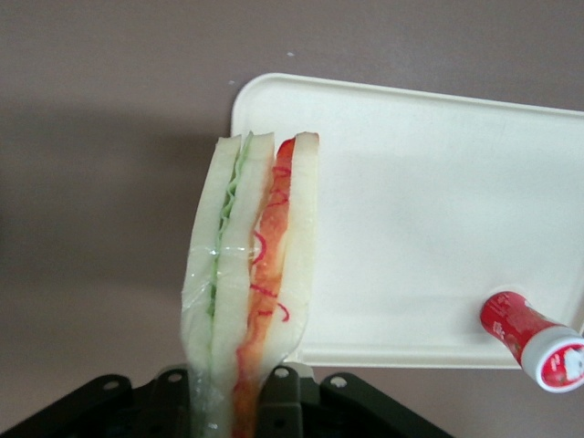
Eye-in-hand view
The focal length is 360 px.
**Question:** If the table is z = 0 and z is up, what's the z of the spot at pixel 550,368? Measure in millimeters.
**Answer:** Relative to the table, the height of the spot at pixel 550,368 is 85 millimetres.

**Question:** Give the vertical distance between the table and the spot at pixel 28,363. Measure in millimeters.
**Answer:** Relative to the table, the height of the spot at pixel 28,363 is 0 millimetres.

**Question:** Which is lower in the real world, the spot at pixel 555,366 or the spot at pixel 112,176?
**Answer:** The one that's lower is the spot at pixel 112,176.

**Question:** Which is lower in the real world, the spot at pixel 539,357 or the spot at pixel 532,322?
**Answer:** Of the spot at pixel 539,357 and the spot at pixel 532,322, the spot at pixel 532,322 is lower.

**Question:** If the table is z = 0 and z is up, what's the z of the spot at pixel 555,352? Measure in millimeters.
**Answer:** Measured up from the table, the spot at pixel 555,352 is at 82 millimetres.

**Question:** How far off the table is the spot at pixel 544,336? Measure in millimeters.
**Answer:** Measured up from the table, the spot at pixel 544,336 is at 70 millimetres.

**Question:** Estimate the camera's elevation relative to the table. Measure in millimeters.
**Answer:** The lens's height over the table is 300 millimetres.

